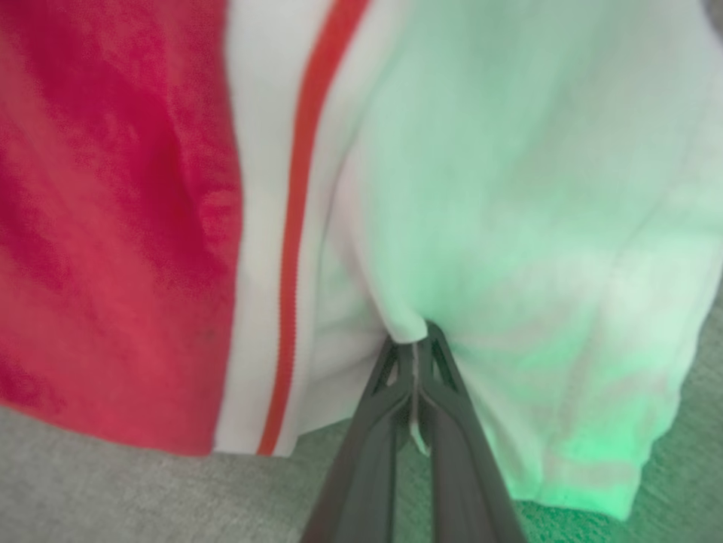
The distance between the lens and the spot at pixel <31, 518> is 9.1 centimetres.
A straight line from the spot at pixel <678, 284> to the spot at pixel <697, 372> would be 2.0 centimetres long.
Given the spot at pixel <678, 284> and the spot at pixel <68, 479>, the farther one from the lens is the spot at pixel <68, 479>.
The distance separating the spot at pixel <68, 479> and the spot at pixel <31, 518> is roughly 1.3 centimetres.
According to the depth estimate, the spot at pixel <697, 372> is 7.1 centimetres from the camera.
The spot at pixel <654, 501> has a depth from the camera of 7.5 centimetres.
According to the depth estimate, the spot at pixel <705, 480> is 7.3 centimetres from the camera.
